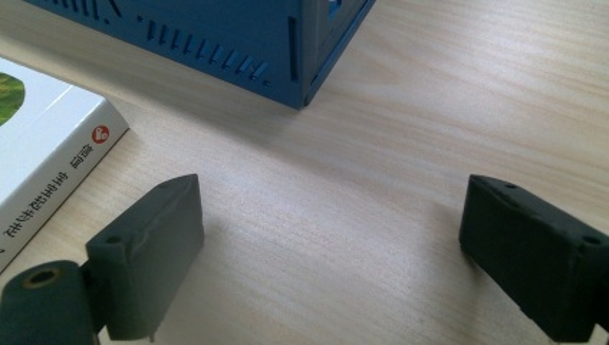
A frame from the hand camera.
quick q: the point at (464, 240) under 5 cm from the cam? (Y/N)
N

Let me know the depth of the point at (265, 197). Use centimetres.
10.6

The point at (200, 94) is less than 25 cm from camera, true? (Y/N)
Y

What is the distance between the camera and the point at (207, 250)? Use centimetres.
9.8

For the point at (135, 23) and the point at (219, 190), which is farther from the camera?
point at (135, 23)

The point at (102, 141) is how far from the camera? Use centimetres.
11.3

How far apart are the point at (265, 197) and the point at (207, 250) in real space, point to point? Use centimetres.
2.5

